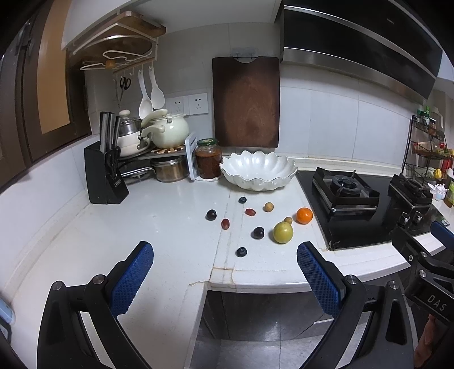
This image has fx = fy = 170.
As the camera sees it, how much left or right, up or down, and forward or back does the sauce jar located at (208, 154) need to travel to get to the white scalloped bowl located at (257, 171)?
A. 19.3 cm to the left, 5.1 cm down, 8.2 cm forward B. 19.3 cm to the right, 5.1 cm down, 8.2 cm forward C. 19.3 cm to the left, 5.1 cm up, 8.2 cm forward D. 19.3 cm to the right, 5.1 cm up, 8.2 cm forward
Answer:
B
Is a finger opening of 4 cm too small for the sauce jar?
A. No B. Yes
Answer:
B
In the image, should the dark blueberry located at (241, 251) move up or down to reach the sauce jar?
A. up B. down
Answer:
A
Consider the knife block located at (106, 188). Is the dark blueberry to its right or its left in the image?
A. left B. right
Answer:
B
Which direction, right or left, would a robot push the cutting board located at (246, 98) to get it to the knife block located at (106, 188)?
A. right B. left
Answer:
B
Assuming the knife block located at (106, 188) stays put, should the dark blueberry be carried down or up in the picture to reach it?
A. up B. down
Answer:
A
